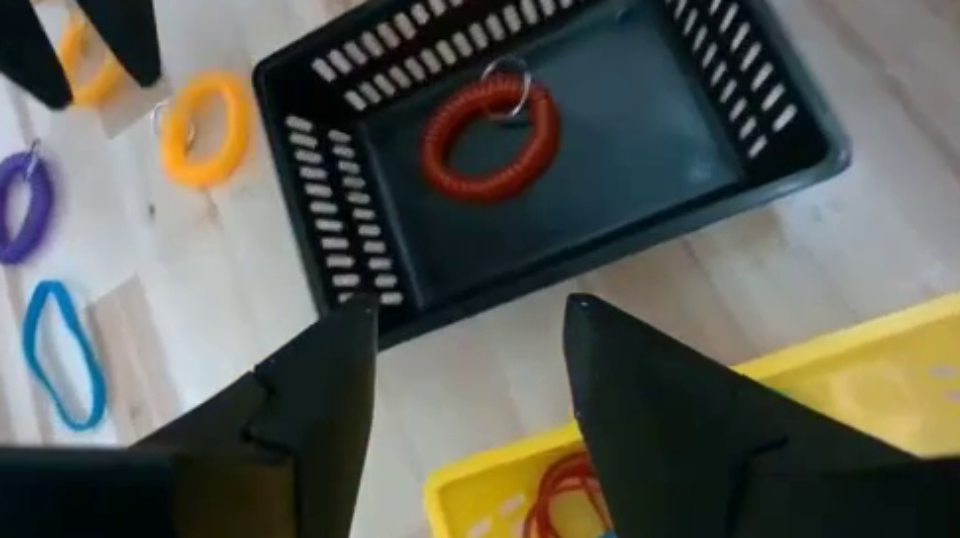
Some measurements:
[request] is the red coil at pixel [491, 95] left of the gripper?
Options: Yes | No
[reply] No
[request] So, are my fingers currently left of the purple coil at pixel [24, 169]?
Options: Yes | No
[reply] No
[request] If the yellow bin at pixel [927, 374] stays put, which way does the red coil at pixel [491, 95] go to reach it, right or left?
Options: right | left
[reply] right
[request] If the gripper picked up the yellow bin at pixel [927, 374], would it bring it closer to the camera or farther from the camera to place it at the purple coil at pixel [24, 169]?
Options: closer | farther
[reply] farther
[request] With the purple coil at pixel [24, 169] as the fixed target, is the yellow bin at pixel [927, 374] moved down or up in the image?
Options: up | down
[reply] up
